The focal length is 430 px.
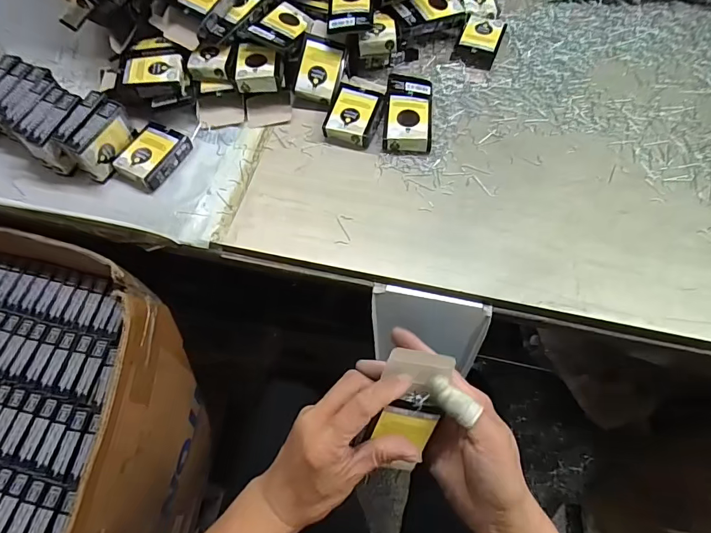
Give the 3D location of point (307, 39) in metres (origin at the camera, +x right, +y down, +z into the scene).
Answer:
(-0.058, -0.276, 0.526)

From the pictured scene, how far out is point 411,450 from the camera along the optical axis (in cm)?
30.7

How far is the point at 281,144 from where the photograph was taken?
516 mm

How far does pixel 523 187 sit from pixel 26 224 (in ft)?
1.812

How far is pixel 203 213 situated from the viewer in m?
0.475

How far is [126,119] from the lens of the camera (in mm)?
510

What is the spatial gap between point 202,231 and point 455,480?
0.341m

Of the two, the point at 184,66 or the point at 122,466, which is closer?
the point at 122,466

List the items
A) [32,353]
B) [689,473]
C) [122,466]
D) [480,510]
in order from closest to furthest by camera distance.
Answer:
[480,510], [122,466], [32,353], [689,473]

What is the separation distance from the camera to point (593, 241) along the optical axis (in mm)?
436

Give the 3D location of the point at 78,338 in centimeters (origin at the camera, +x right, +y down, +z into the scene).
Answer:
(-32.2, 8.4, 50.1)

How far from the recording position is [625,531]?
0.856 meters

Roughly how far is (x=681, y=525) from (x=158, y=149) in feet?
3.306

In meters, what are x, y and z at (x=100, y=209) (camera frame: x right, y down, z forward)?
(-0.281, -0.063, 0.478)

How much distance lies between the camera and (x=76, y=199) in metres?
0.481

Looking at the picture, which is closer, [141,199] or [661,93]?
[141,199]

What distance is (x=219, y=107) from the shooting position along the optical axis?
528 mm

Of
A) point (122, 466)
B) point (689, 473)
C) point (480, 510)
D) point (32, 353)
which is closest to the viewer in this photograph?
point (480, 510)

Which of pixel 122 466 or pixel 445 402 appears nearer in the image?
pixel 445 402

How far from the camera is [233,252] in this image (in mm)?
460

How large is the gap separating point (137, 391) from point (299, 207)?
0.266 meters

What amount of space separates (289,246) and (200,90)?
239 mm

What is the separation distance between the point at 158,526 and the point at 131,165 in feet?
1.575
